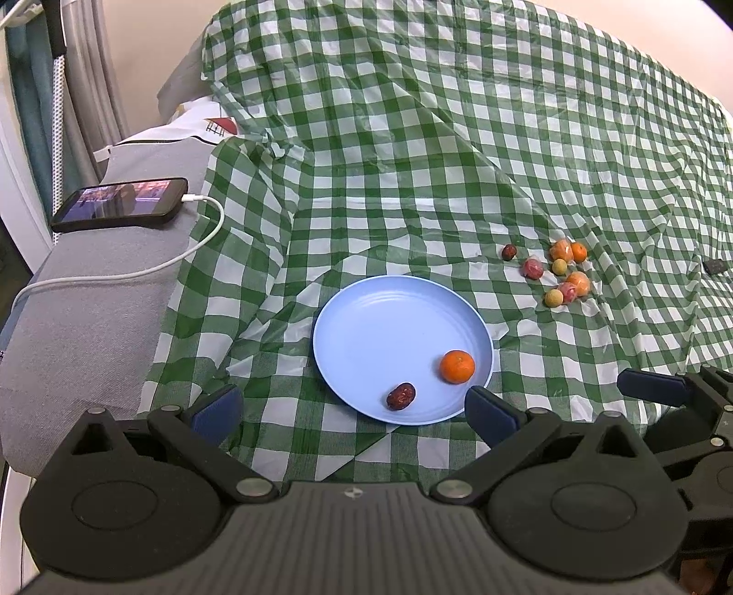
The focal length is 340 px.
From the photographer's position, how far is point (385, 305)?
1.349 ft

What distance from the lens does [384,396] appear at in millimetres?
335

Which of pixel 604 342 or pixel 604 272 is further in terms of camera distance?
pixel 604 272

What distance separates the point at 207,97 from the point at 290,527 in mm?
689

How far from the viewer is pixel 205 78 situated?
1.649 ft

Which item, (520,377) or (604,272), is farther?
(604,272)

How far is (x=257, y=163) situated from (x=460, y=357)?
407 mm

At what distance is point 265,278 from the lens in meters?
0.37

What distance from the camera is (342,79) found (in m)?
0.52

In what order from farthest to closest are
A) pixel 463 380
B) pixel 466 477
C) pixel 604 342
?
1. pixel 604 342
2. pixel 463 380
3. pixel 466 477

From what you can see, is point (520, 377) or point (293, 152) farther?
point (293, 152)

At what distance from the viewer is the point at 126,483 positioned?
1.98 inches

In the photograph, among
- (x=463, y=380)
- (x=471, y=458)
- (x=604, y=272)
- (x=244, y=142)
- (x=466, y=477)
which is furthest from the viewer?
(x=604, y=272)

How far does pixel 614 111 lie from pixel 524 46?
0.915 ft

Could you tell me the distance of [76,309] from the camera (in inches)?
8.00

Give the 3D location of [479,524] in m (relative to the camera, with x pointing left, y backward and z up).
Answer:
(-0.021, -0.048, -0.038)

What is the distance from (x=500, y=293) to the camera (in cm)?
44.4

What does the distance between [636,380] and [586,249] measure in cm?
45.0

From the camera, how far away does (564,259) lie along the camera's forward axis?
1.559ft

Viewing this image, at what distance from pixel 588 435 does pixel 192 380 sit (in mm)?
237

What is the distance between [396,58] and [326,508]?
0.67 m

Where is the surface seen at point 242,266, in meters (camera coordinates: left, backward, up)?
(0.126, -0.362, 0.043)

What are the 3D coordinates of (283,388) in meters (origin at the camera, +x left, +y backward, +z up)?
(0.074, -0.335, -0.085)
